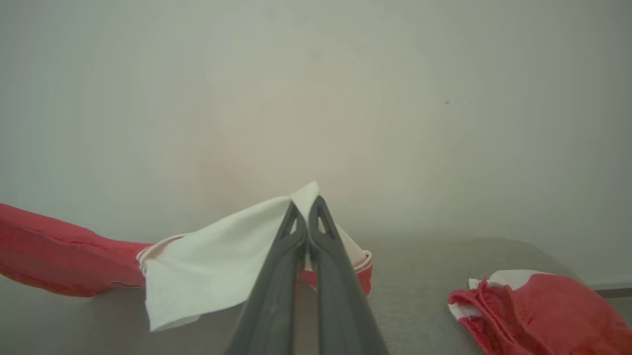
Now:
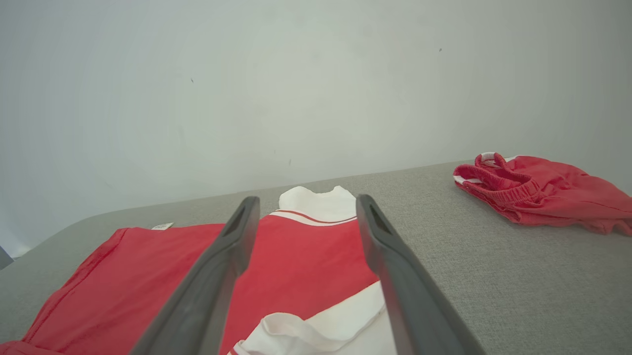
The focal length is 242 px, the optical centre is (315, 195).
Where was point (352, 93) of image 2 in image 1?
[340, 149]
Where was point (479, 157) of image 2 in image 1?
[484, 283]
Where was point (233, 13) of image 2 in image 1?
[204, 50]
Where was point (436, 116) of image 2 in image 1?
[435, 180]
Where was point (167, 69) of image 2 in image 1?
[129, 106]
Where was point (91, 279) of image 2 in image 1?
out of view
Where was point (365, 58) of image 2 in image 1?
[356, 111]
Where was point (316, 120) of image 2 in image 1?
[297, 173]
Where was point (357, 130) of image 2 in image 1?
[344, 188]
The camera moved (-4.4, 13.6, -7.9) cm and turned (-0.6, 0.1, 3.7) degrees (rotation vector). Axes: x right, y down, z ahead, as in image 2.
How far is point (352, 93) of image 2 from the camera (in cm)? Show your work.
Same point in image 1: (340, 149)
Lens distortion: small
With the camera's turn undone = (340, 149) rotated by (0.6, -0.1, -3.7) degrees = (337, 145)
Disparity in y = 145 - 93 = 52 px
Pixels from centre = 145 - 195 = -50 px
Depth = (focal length * move down - pixels from centre * move ahead) / disparity = (242 * 13.6 - (-50) * (-7.9)) / 52 = (3291.2 - 395) / 52 = 2896.2 / 52 = 55.7 cm
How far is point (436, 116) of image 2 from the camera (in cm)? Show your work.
Same point in image 1: (435, 180)
Lens distortion: small
With the camera's turn undone = (435, 180) rotated by (0.6, -0.1, -3.7) degrees = (433, 170)
Disparity in y = 170 - 116 = 54 px
Pixels from centre = 170 - 195 = -25 px
Depth = (focal length * move down - pixels from centre * move ahead) / disparity = (242 * 13.6 - (-25) * (-7.9)) / 54 = (3291.2 - 197.5) / 54 = 3093.7 / 54 = 57.3 cm
